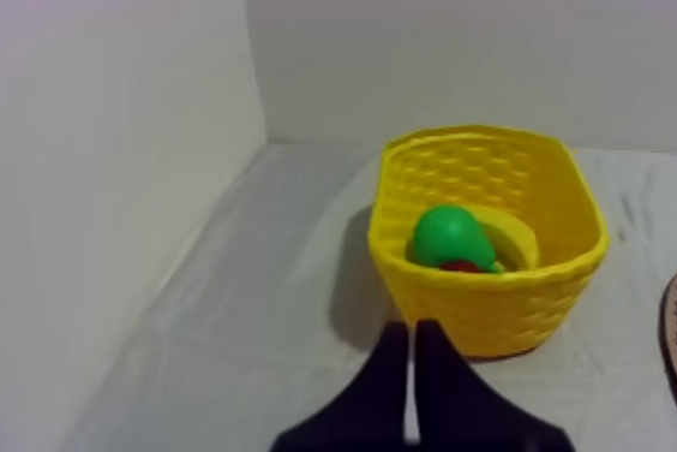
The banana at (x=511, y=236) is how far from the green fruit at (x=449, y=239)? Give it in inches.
About 3.0 inches.

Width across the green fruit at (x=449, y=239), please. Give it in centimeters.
About 7.5 centimeters.

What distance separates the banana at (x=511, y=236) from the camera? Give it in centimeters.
About 46.5 centimeters.

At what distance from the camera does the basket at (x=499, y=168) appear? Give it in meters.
About 0.505 meters.

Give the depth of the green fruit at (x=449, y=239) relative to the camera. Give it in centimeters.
About 43.3 centimeters.

